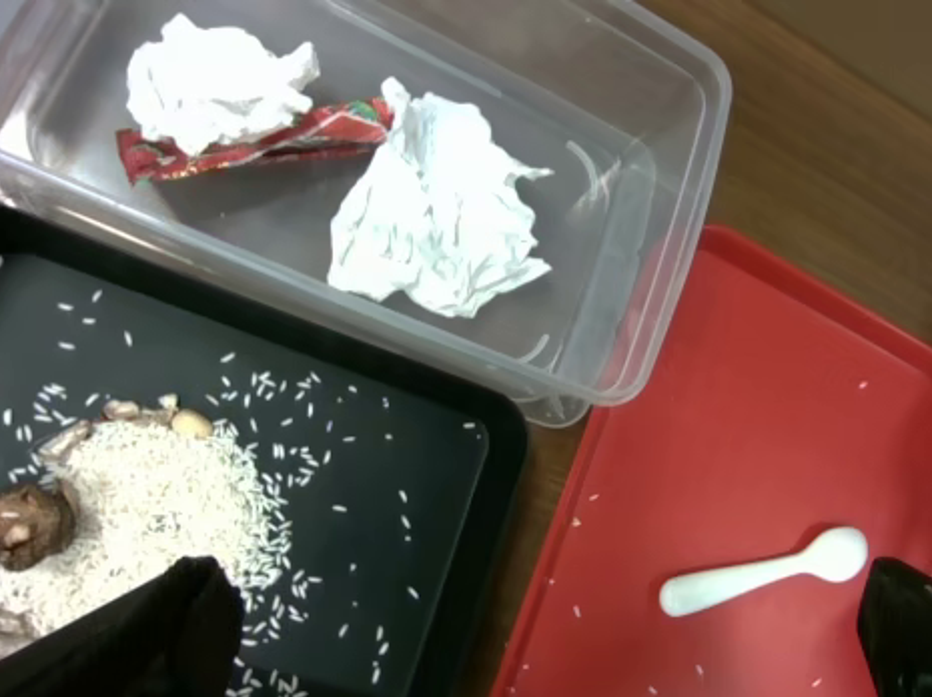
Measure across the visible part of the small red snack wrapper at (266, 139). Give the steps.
True size ≈ 12.4 cm
Endpoints: (121, 157), (389, 125)
Size in the image = √((389 - 121)² + (157 - 125)²) = 270 px
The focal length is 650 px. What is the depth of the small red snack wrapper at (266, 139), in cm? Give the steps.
Depth = focal length × true size / size in the image = 650 × 12.4 / 270 = 29.9 cm
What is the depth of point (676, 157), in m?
0.334
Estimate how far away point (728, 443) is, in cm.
40.6
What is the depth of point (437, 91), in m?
0.371
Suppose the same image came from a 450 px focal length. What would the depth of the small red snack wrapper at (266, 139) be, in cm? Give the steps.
Depth = focal length × true size / size in the image = 450 × 12.4 / 270 = 20.7 cm
